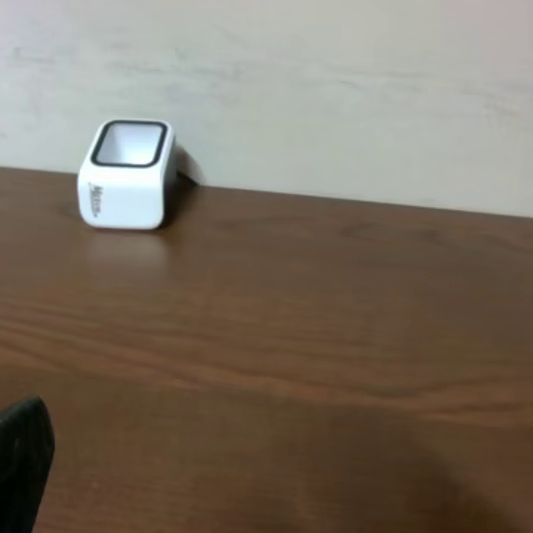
Prompt: On which side, left or right, of the fingers is the white barcode scanner located at (126, 172)? Use a full sentence.
Response: To grasp the white barcode scanner located at (126, 172), the jaws have to slide left.

Prompt: Distance the end effector must still advance to draw level with the white barcode scanner located at (126, 172), in cm? Use a full sentence.
Response: The approach-axis offset between the TCP and the white barcode scanner located at (126, 172) is 40.4 centimeters.

